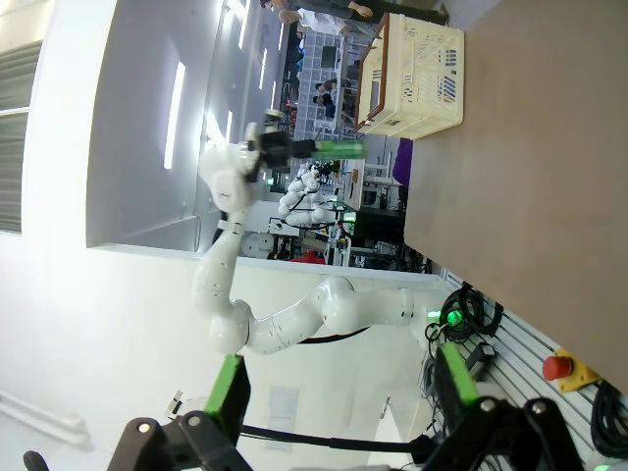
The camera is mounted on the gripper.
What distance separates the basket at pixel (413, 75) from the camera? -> Depth: 72.3 centimeters.
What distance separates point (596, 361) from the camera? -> Depth: 30.4 centimeters.
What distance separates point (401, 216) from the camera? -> Depth: 336.5 centimeters.
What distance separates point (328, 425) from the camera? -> Depth: 211.9 centimeters.
